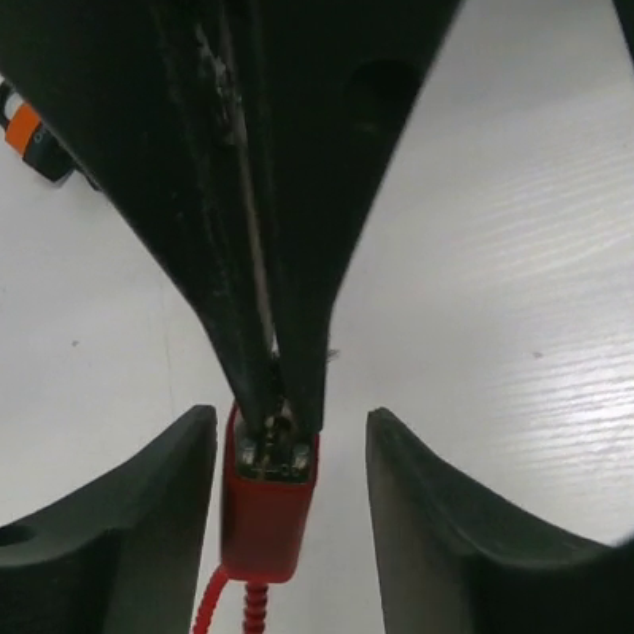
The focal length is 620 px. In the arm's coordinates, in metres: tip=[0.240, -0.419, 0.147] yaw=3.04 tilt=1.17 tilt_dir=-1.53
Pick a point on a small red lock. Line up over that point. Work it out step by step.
Small red lock: at (266, 494)
Spot straight below the gripper: (386, 462)
Offset right in the image ≈ 0.008 m, ignoring height (the point only appears left of the landing spot because of the viewpoint)
Offset up in the image ≈ -0.019 m
Image right, in the arm's axes = (cos(yaw), sin(yaw)) = (cos(3.04), sin(3.04)) = (-0.995, 0.101)
Image up, in the arm's axes = (-sin(yaw), cos(yaw)) = (-0.101, -0.995)
Move = offset right × image right + offset up × image up = 0.008 × (-0.995, 0.101) + (-0.019) × (-0.101, -0.995) = (-0.006, 0.020) m
Target = tip + move = (0.240, -0.419) + (-0.006, 0.020) = (0.234, -0.399) m
Distance to move = √((-0.006)² + 0.020²) = 0.021 m
Lined up before moving (within 0.02 m)? 0.021 ≥ 0.02, so no
